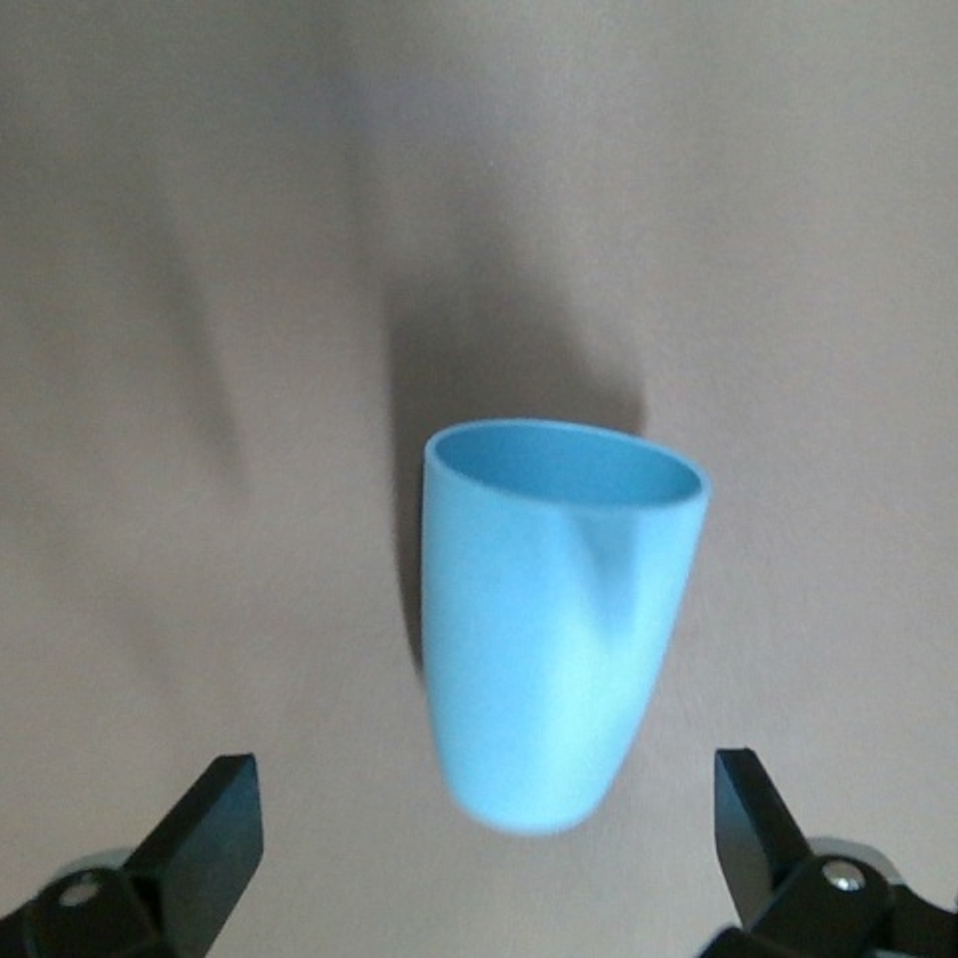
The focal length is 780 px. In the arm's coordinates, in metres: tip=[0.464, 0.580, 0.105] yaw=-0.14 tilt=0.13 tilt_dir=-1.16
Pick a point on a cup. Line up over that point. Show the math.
Cup: pixel (545, 639)
Where the gripper would land: (487, 684)
Offset right in the image ≈ 0.014 m
Offset up in the image ≈ 0.015 m
Image right, in the arm's axes = (cos(yaw), sin(yaw)) = (cos(-0.14), sin(-0.14)) = (0.990, -0.140)
Image up, in the arm's axes = (-sin(yaw), cos(yaw)) = (0.140, 0.990)
Move = offset right * image right + offset up * image up = 0.014 * (0.990, -0.140) + 0.015 * (0.140, 0.990) = (0.016, 0.013) m
Target = tip + move = (0.464, 0.580) + (0.016, 0.013) = (0.480, 0.593) m
Length of the move = sqrt(0.016^2 + 0.013^2) = 0.021 m
Lined up to begin with (within 0.02 m)? 0.021 >= 0.02, so no
